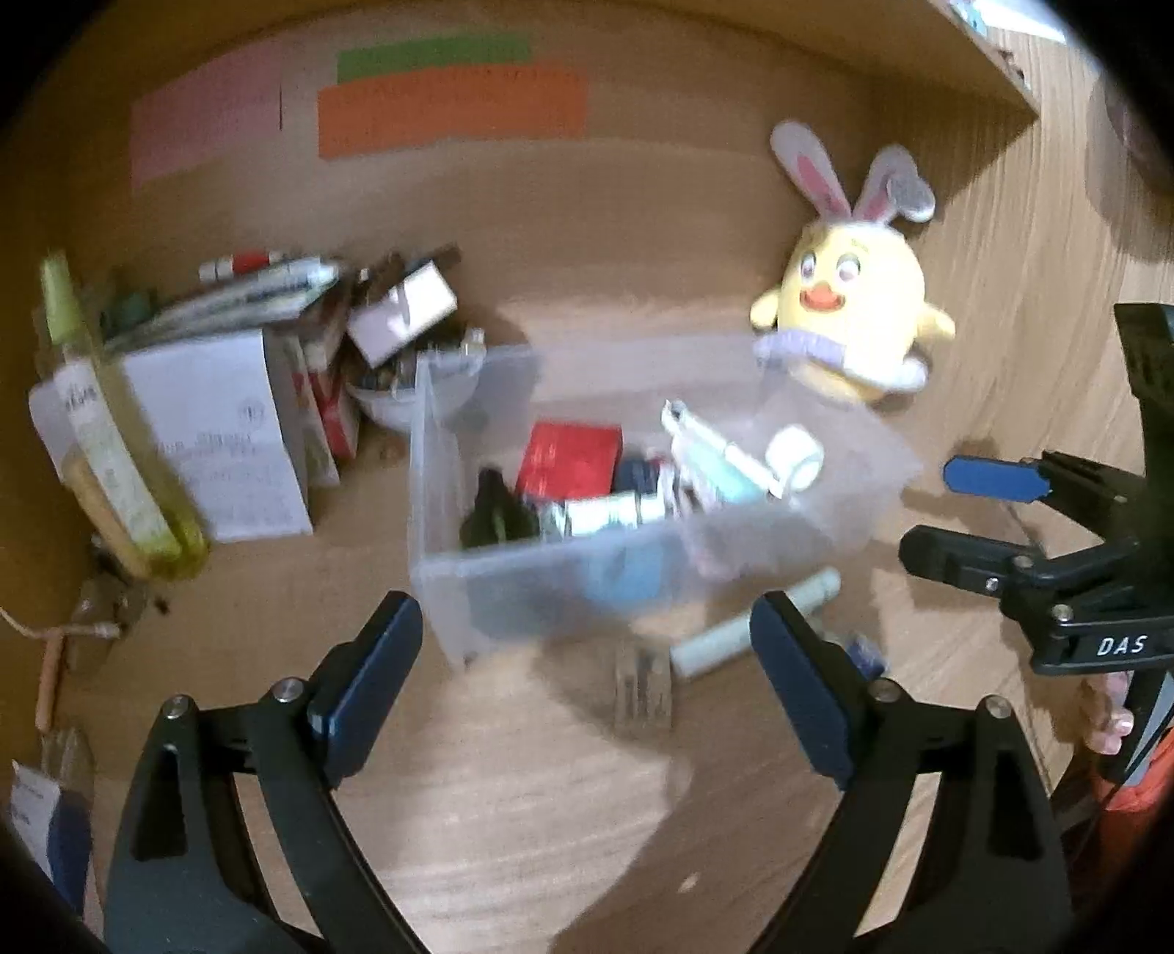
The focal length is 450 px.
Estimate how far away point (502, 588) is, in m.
0.158
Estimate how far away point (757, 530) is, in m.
0.188
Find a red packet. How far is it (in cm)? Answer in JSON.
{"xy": [569, 461], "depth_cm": 26.4}
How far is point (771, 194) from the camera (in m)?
0.358
